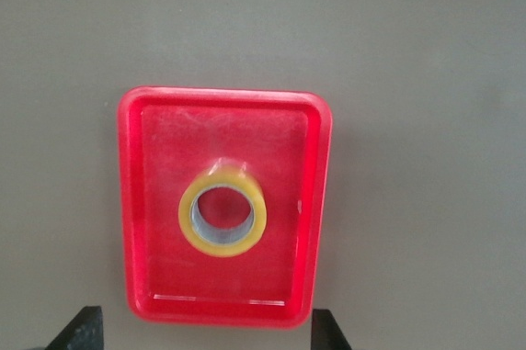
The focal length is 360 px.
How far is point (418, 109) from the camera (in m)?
0.453
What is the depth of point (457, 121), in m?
0.455
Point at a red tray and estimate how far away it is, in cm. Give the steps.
Pixel: (179, 133)
Endpoints: (217, 323), (225, 90)
Span in pixels = √((225 − 217)² + (323 − 90)²) = 233 px
True span ≈ 32.9 cm
Depth = focal length × true span / span in pixels = 360 × 32.9 / 233 = 50.8 cm
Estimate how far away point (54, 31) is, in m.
0.444
